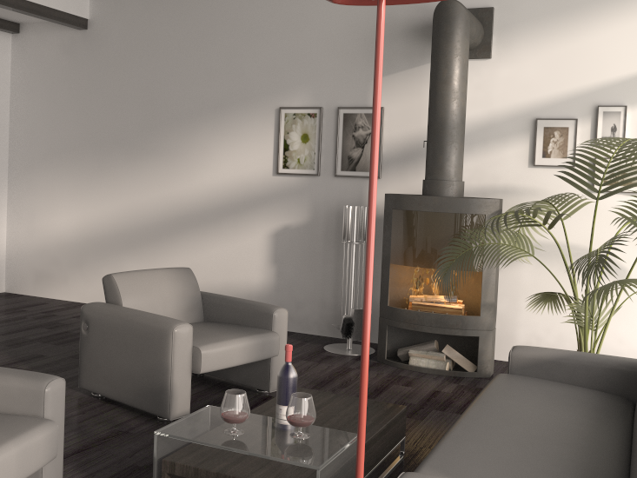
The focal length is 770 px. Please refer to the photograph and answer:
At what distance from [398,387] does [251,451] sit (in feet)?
7.97

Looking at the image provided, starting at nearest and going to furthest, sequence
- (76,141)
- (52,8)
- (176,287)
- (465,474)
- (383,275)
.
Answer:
(465,474), (176,287), (383,275), (52,8), (76,141)

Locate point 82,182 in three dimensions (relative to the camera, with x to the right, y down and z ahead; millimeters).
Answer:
(-2318, -559, 7452)

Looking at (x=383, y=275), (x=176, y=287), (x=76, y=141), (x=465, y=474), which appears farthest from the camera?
(x=76, y=141)

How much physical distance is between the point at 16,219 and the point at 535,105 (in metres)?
5.22

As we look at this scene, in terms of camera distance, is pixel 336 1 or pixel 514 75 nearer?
pixel 336 1

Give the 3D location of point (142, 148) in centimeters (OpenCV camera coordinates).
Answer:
(-166, -86, 716)

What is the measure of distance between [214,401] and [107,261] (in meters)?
3.28

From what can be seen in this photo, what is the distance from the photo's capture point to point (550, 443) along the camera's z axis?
286 cm

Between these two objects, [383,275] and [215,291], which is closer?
[383,275]

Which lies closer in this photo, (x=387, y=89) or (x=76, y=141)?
(x=387, y=89)

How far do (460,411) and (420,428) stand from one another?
45 centimetres

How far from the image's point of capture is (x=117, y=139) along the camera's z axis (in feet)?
23.8

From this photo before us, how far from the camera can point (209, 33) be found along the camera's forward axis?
6.81 metres

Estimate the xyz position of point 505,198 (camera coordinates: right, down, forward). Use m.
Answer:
(1.41, -0.31, 5.91)

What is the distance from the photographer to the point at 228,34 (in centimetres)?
674

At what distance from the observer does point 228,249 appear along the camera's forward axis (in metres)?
6.86

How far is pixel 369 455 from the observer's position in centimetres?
329

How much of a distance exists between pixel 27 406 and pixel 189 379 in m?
1.34

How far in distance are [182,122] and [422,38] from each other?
2.31m

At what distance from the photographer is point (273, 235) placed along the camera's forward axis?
668cm

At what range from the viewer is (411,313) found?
550 cm

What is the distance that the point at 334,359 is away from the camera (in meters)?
5.74
